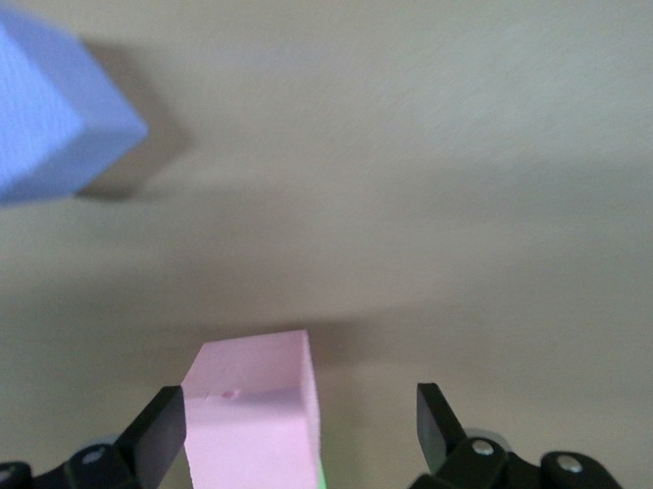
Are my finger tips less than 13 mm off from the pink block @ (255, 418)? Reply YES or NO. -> NO
